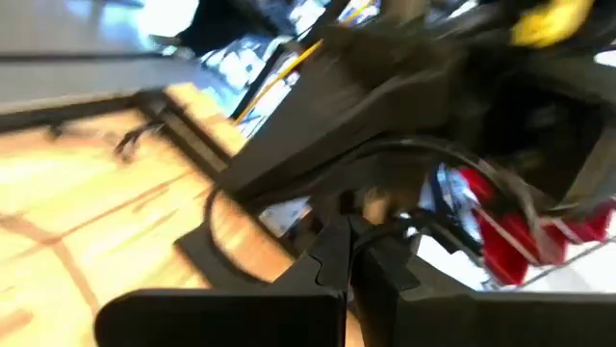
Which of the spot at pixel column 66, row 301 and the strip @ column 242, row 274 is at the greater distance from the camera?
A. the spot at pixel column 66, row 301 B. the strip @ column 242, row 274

B. the strip @ column 242, row 274

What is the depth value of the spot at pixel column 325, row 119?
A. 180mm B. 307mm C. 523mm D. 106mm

D. 106mm

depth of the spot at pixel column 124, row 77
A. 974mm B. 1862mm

B. 1862mm

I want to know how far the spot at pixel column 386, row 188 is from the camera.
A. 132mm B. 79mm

A. 132mm

